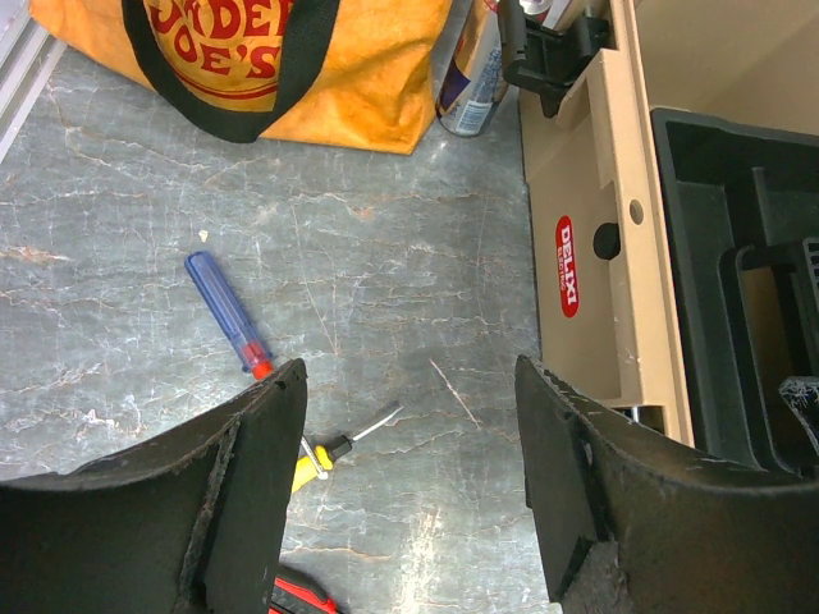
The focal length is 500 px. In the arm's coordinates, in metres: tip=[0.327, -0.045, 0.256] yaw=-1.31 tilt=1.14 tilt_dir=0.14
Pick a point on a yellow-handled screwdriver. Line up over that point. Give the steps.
Yellow-handled screwdriver: at (328, 453)
Spot straight below the gripper: (334, 417)
Gap right in the image ≈ -0.004 m
Gap up in the image ≈ -0.026 m
Image right, in the arm's axes = (cos(yaw), sin(yaw)) = (cos(-1.31), sin(-1.31)) = (0.258, -0.966)
Image up, in the arm's axes = (-sin(yaw), cos(yaw)) = (0.966, 0.258)
Move = gap right · image right + gap up · image up = -0.004 · (0.258, -0.966) + (-0.026) · (0.966, 0.258) = (-0.026, -0.003) m
Target = tip + move = (0.327, -0.045) + (-0.026, -0.003) = (0.301, -0.048) m
Distance to move = √((-0.026)² + (-0.003)²) = 0.026 m
Lined up before the move (within 0.02 m)? 0.026 ≥ 0.02, so no
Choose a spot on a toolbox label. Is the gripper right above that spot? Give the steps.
Toolbox label: at (564, 236)
Spot straight below the gripper: (334, 417)
Gap right in the image ≈ 0.161 m
Gap up in the image ≈ 0.132 m
Image right, in the arm's axes = (cos(yaw), sin(yaw)) = (cos(-1.31), sin(-1.31)) = (0.258, -0.966)
Image up, in the arm's axes = (-sin(yaw), cos(yaw)) = (0.966, 0.258)
Move = gap right · image right + gap up · image up = 0.161 · (0.258, -0.966) + 0.132 · (0.966, 0.258) = (0.169, -0.121) m
Target = tip + move = (0.327, -0.045) + (0.169, -0.121) = (0.496, -0.166) m
Distance to move = √(0.169² + (-0.121)²) = 0.208 m
Lined up (within 0.02 m)? 0.208 ≥ 0.02, so no
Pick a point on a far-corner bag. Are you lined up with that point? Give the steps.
Far-corner bag: at (311, 70)
Spot straight below the gripper: (334, 417)
Gap right in the image ≈ -0.033 m
Gap up in the image ≈ 0.222 m
Image right, in the arm's axes = (cos(yaw), sin(yaw)) = (cos(-1.31), sin(-1.31)) = (0.258, -0.966)
Image up, in the arm's axes = (-sin(yaw), cos(yaw)) = (0.966, 0.258)
Move = gap right · image right + gap up · image up = -0.033 · (0.258, -0.966) + 0.222 · (0.966, 0.258) = (0.206, 0.089) m
Target = tip + move = (0.327, -0.045) + (0.206, 0.089) = (0.533, 0.044) m
Distance to move = √(0.206² + 0.089²) = 0.224 m
Lined up (within 0.02 m)? 0.224 ≥ 0.02, so no
